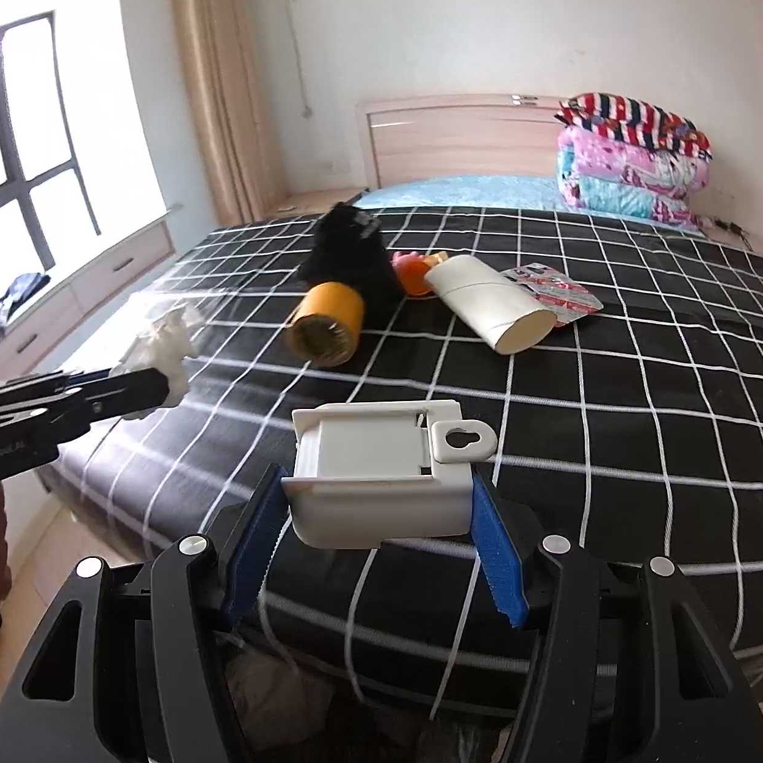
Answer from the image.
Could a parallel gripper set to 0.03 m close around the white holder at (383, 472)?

no

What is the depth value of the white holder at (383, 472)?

0.111 m

